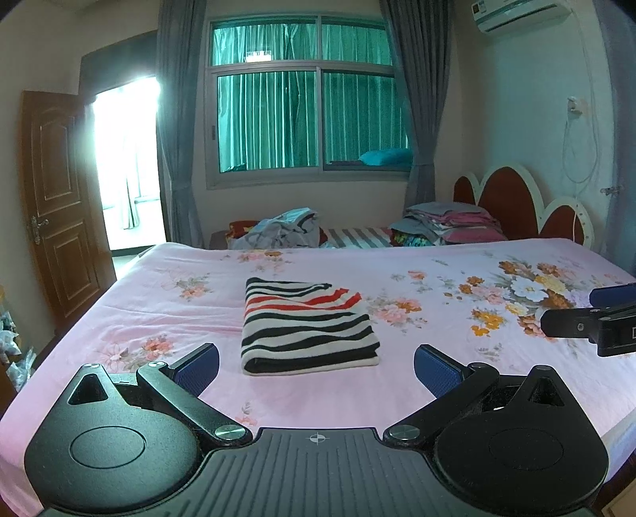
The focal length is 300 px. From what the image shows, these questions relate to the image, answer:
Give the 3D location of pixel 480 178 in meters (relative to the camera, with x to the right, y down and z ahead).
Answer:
(1.289, -0.779, 2.036)

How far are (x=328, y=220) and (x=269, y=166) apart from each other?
0.74 metres

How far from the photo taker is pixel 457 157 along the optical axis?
225.6cm

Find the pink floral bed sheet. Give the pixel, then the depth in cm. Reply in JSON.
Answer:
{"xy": [437, 286], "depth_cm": 74.4}

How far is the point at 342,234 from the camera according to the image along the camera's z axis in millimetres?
2159

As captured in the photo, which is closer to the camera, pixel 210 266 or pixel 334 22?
pixel 210 266

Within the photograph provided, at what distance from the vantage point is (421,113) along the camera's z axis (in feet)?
6.66

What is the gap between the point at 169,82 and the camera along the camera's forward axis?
1.58m

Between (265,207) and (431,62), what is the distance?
6.110 feet

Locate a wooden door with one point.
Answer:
[56,211]

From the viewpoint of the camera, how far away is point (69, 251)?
5.499 ft

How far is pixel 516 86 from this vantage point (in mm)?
1364

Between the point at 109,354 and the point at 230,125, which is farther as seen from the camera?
the point at 230,125

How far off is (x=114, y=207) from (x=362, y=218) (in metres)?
3.29

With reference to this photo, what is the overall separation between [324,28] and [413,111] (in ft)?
3.51

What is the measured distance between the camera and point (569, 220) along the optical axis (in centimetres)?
114.5

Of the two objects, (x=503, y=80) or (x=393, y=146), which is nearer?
(x=503, y=80)

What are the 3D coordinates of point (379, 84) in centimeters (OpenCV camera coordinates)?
(56.4, -182.3, 235.6)

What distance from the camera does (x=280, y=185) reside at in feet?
7.13
